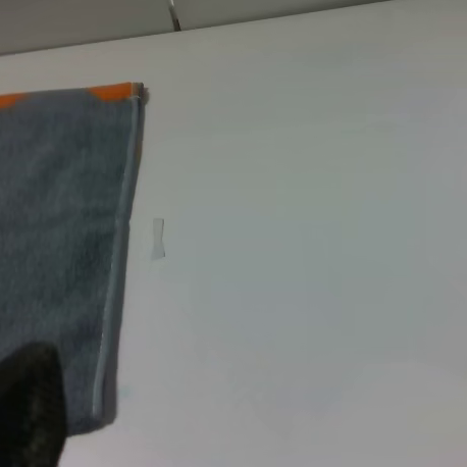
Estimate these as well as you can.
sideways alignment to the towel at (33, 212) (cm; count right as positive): -18.8
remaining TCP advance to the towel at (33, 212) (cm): 37.3
